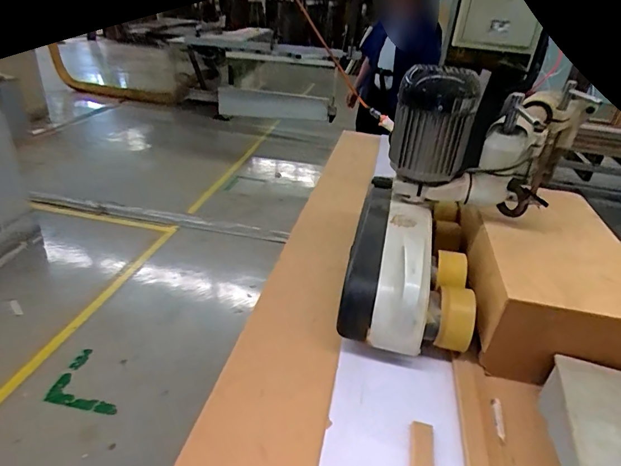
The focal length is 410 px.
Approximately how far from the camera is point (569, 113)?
3.435ft

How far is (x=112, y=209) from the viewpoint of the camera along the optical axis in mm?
2559

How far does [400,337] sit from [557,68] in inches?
73.27

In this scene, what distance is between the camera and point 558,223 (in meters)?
0.822

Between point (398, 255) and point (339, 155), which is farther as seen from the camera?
point (339, 155)

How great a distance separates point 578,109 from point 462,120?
47.0cm

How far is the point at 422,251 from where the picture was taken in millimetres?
760

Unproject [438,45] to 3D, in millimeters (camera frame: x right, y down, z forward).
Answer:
(642, -943, 2069)

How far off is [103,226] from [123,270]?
0.305 meters

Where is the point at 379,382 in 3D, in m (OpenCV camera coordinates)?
(0.114, 0.247, 0.679)

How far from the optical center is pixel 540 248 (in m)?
0.836

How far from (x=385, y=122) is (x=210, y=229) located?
5.369 feet

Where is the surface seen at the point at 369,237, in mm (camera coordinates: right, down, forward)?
(114, 8, 796)

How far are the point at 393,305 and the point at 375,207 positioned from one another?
26.2cm

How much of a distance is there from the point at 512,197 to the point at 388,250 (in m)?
0.283

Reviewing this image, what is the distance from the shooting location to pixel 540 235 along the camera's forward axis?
0.835 meters

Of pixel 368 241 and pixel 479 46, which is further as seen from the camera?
pixel 479 46

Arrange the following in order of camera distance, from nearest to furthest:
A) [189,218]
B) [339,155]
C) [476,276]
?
[476,276] → [339,155] → [189,218]

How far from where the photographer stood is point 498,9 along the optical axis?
5.507 ft

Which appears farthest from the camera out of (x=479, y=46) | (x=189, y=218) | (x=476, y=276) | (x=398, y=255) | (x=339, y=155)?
(x=189, y=218)

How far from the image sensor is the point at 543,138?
0.800 meters

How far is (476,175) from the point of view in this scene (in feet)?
2.673

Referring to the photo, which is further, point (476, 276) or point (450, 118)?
point (476, 276)
